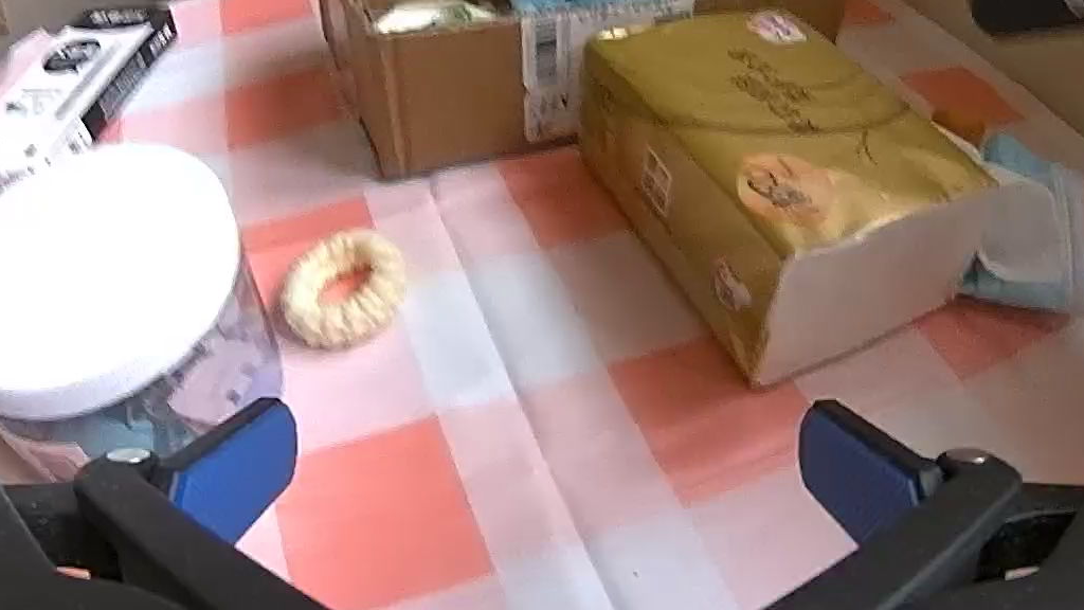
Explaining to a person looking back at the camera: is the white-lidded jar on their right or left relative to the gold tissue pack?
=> Right
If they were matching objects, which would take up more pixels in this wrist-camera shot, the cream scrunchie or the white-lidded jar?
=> The white-lidded jar
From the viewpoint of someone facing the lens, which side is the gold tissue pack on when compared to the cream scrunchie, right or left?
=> Left
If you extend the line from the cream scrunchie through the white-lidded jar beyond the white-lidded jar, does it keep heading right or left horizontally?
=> Left
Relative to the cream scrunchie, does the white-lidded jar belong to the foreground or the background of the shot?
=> The foreground
